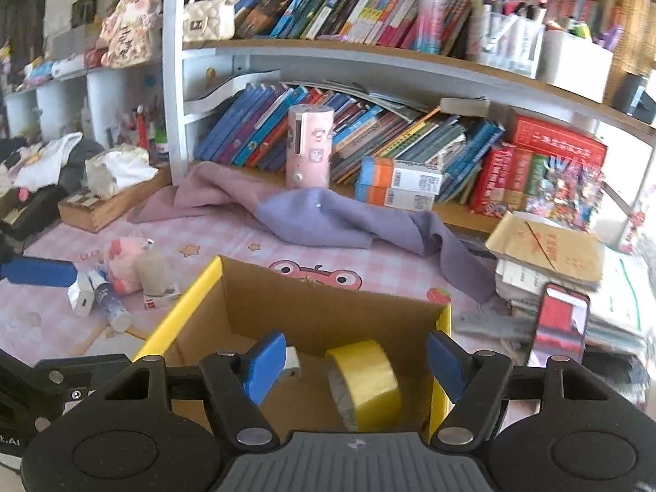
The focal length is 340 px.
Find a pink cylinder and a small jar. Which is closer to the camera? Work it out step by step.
Pink cylinder: at (308, 147), depth ≈ 58.3 cm
Small jar: at (152, 271), depth ≈ 39.6 cm
Compare the depths: 39.6 < 58.3
Closer: small jar
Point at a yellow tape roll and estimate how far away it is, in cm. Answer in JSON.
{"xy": [365, 382], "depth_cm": 27.9}
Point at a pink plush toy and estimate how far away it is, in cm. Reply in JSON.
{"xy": [125, 263], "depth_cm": 39.9}
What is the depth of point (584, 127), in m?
0.664
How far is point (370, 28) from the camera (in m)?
0.517
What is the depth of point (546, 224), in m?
0.505
